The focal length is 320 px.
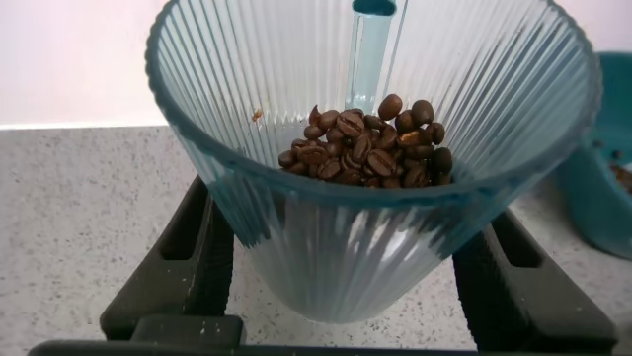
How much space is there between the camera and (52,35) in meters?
0.28

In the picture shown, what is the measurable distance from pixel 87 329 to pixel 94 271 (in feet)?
0.15

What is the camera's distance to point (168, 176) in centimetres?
32.6

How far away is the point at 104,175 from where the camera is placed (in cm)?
32.7

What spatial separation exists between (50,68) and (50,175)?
10.7cm

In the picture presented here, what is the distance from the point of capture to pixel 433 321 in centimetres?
24.5

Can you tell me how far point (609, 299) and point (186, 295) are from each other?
0.33 metres

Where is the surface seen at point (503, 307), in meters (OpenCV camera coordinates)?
(0.046, 0.031, 0.076)

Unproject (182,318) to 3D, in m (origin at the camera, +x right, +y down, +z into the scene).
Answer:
(-0.025, 0.028, 0.062)

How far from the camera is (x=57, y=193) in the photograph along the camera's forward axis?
1.030ft

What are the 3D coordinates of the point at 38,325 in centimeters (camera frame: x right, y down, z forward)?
(-21.0, 11.5, 24.5)

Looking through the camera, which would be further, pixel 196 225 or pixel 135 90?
pixel 135 90

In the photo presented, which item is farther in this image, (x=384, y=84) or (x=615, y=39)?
(x=615, y=39)

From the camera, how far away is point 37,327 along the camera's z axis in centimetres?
24.4

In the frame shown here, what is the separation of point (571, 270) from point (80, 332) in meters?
0.40

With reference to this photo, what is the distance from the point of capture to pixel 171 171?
1.079 ft

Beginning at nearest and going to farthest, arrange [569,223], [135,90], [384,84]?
1. [384,84]
2. [569,223]
3. [135,90]

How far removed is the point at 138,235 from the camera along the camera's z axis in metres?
0.29

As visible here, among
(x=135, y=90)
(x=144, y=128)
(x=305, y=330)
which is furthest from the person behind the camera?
(x=144, y=128)

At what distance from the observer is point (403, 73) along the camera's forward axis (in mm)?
126

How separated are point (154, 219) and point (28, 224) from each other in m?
0.12

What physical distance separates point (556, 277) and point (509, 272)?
10 mm

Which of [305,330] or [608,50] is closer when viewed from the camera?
[305,330]
